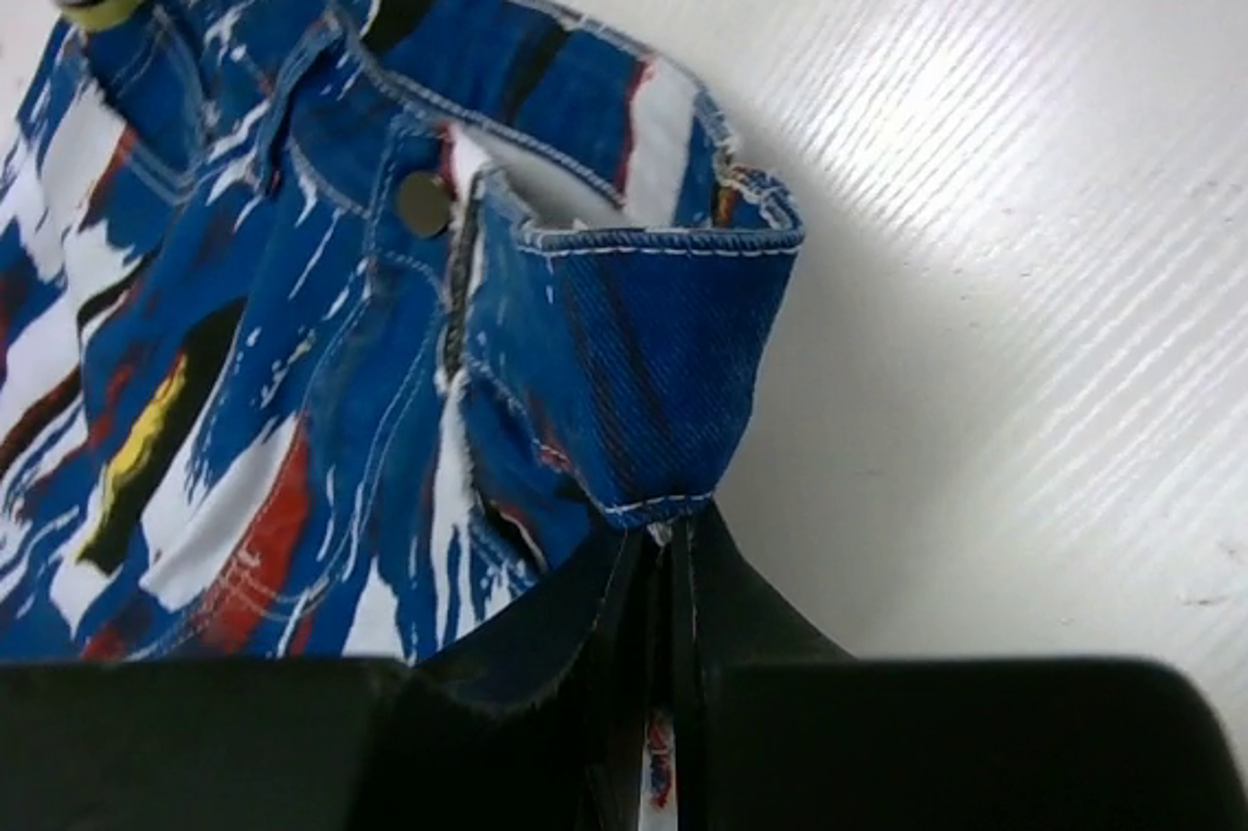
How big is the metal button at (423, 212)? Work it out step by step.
True size: about 1.9 cm
Edge pixels: (423, 169), (423, 237)
Apparent size = 237 - 169 = 68 px
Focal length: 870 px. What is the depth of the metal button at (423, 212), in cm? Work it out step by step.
Depth = focal length * true size / apparent size = 870 * 1.9 / 68 = 24.3 cm
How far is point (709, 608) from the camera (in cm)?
9.0
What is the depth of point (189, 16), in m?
0.294
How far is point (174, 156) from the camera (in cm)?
30.3
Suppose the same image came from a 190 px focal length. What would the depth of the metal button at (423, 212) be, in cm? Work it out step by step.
Depth = focal length * true size / apparent size = 190 * 1.9 / 68 = 5.3 cm
